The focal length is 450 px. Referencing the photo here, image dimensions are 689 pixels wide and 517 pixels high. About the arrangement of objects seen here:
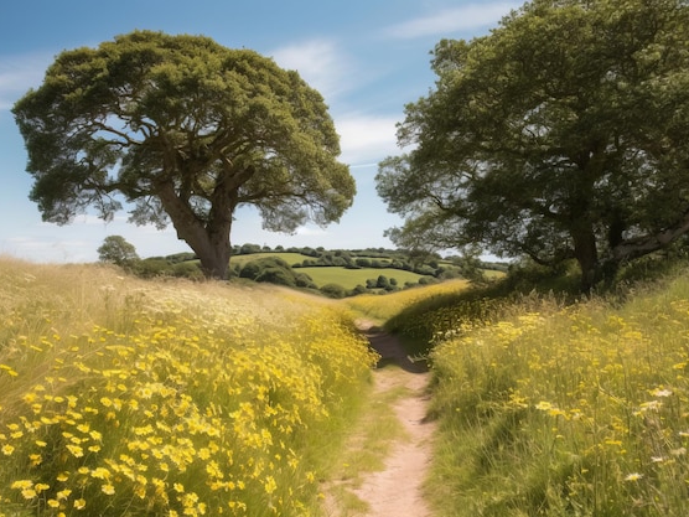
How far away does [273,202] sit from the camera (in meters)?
26.5

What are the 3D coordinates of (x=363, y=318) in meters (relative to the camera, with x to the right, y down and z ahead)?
(1.25, 3.83, 28.98)

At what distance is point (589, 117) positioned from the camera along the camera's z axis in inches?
529

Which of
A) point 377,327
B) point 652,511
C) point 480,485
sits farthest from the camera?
point 377,327

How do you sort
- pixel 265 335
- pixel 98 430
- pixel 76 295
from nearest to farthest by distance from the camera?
1. pixel 98 430
2. pixel 76 295
3. pixel 265 335

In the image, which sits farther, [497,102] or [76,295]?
[497,102]

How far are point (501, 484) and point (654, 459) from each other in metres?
1.99

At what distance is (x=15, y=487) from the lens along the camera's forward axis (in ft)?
8.91

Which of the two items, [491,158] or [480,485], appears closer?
[480,485]

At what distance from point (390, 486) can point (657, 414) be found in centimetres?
324

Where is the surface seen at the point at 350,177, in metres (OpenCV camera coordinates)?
(0.31, -4.32, 24.12)

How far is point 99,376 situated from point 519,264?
20.3 metres

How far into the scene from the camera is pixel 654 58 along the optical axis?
1275 centimetres

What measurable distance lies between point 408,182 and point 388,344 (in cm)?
721

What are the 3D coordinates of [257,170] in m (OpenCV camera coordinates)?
(-4.28, -4.33, 22.24)

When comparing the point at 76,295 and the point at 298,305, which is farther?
the point at 298,305

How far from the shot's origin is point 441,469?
17.7 ft

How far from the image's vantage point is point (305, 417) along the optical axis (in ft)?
19.7

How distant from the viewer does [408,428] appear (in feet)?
25.2

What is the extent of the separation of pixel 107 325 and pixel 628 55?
16656 millimetres

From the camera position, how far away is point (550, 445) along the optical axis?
12.8 ft

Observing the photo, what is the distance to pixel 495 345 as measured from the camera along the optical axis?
7988 mm

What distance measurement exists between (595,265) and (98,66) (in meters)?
20.6
